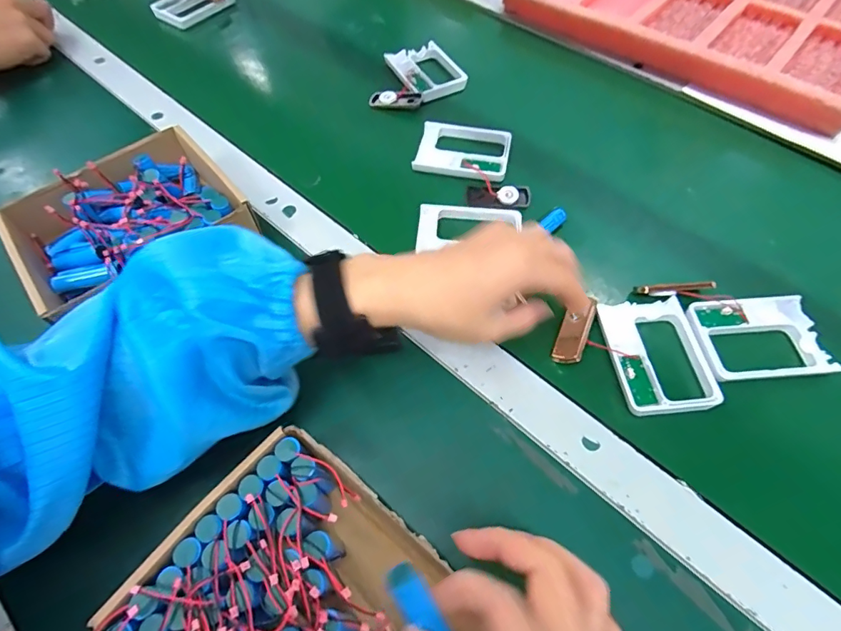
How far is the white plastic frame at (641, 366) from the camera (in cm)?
35.0
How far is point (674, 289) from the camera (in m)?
0.372
